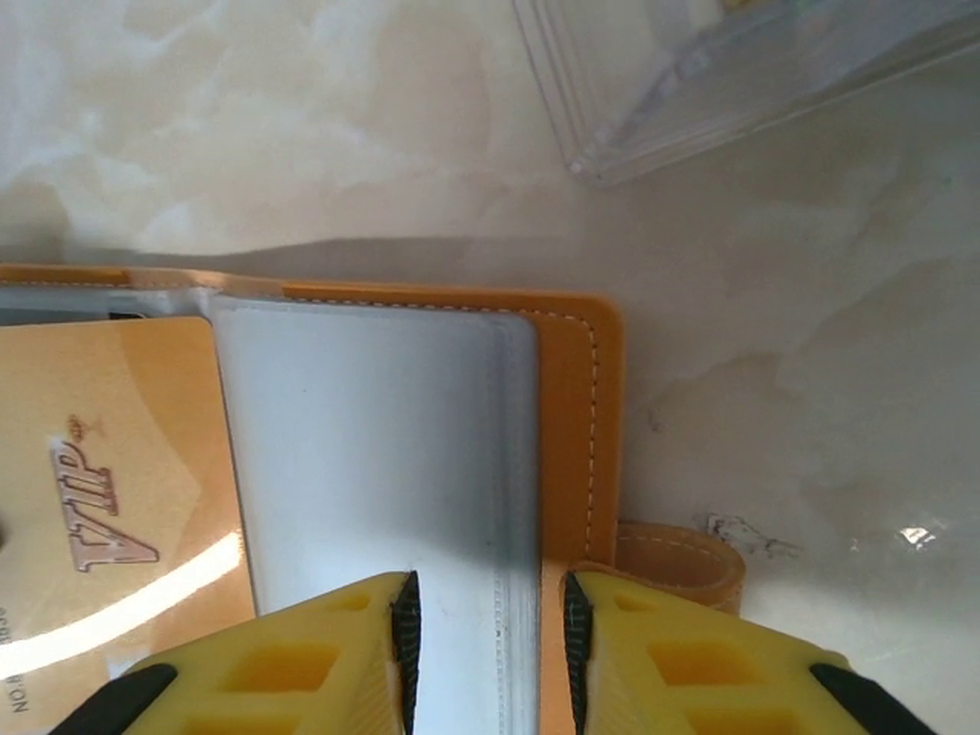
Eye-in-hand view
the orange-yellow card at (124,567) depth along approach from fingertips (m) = 0.026
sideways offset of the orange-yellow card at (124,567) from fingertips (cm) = left 7.7
